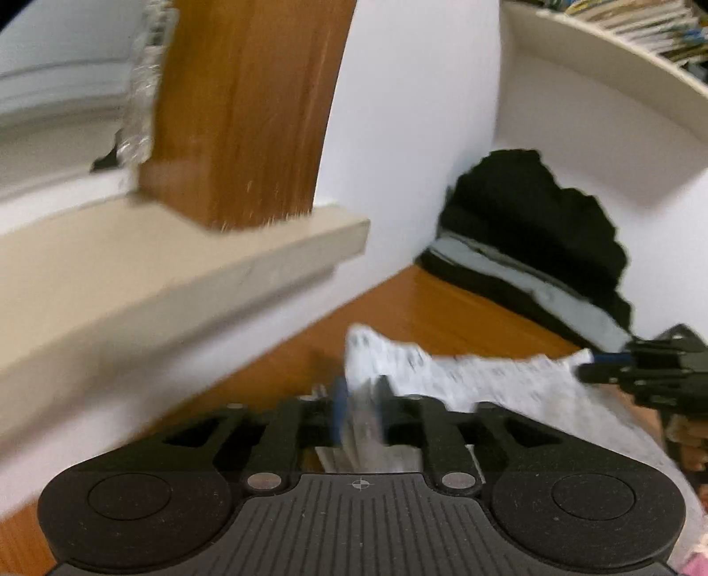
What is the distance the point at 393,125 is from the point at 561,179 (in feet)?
1.66

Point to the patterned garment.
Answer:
(487, 376)

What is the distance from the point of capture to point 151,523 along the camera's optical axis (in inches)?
1.56

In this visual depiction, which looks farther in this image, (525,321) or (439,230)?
(439,230)

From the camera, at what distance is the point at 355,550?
4.1 cm

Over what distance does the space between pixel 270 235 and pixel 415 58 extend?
0.758ft

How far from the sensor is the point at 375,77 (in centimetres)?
21.5

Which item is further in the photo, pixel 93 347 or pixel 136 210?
pixel 136 210

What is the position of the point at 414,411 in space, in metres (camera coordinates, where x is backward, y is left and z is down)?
(-0.092, -0.016, 0.034)

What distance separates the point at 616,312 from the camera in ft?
1.30

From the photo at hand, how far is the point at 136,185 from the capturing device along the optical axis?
18.5cm

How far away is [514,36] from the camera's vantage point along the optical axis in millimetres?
433

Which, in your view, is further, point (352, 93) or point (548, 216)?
point (548, 216)

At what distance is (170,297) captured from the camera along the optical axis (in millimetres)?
114

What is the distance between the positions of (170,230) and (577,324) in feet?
1.50

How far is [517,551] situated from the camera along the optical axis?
0.120 ft

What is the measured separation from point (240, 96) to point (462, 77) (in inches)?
13.85

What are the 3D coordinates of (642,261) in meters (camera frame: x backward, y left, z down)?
(-0.520, -0.619, -0.076)
